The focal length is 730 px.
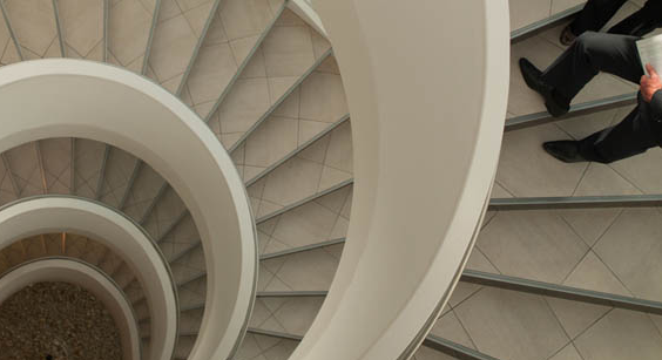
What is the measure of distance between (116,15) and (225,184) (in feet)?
6.06

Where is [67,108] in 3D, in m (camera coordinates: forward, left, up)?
(6.11, 2.27, 0.62)

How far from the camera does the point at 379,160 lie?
3879mm

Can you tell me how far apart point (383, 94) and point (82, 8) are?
12.1 feet

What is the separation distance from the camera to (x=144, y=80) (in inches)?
243

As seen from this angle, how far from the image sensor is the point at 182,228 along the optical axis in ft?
29.6

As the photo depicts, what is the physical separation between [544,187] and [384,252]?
140 cm

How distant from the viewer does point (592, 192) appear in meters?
4.60

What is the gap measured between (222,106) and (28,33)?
186cm

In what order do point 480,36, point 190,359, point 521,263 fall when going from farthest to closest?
point 190,359 → point 521,263 → point 480,36

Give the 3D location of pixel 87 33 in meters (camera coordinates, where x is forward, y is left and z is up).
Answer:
(6.25, 2.16, 1.30)

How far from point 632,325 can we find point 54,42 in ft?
16.2

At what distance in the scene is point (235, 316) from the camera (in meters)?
6.31

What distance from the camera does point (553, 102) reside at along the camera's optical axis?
14.5 feet

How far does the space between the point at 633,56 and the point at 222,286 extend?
4329 millimetres

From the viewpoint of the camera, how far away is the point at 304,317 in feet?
21.7

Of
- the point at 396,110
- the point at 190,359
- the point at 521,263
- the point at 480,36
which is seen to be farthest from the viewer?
the point at 190,359

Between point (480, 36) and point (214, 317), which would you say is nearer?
point (480, 36)

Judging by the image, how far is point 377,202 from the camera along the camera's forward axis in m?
3.92

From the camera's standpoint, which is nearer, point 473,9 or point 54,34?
point 473,9

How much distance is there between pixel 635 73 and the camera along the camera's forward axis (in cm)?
386

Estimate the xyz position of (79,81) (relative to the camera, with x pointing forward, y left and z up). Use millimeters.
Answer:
(5870, 2089, 817)

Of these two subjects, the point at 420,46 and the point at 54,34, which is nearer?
the point at 420,46
